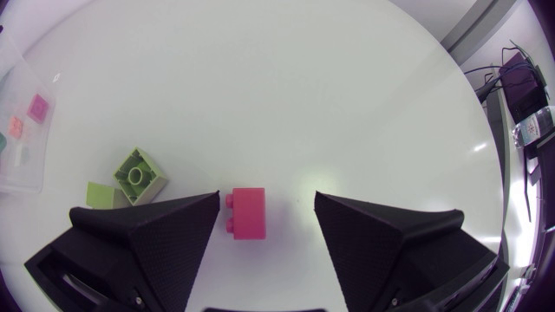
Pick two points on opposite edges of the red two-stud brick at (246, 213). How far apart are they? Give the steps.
Actual size ≈ 2.0 cm
Edge pixels: (231, 214), (265, 213)
Size in the image = √((265 − 231)² + (214 − 213)²) = 34 px
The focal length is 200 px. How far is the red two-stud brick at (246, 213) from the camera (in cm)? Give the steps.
Distance from the camera = focal length × actual size ÷ size in the image = 200 × 2.0 ÷ 34 = 11.8 cm
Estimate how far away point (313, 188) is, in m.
0.15
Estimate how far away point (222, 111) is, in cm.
16.1
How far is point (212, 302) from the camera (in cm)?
11.3
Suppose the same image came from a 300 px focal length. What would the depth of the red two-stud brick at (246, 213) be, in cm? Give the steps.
Distance from the camera = focal length × actual size ÷ size in the image = 300 × 2.0 ÷ 34 = 17.6 cm
